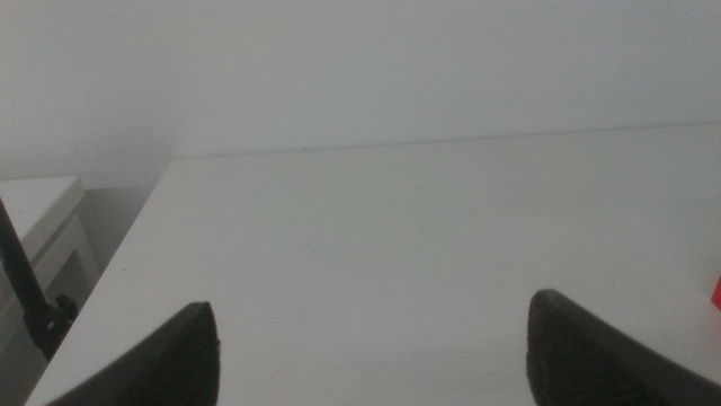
Q1. How close are the fingertips to the red cube seen at x=718, y=294, distance-wise (centimetres)? Roughly is fine.
A1. Roughly 36cm

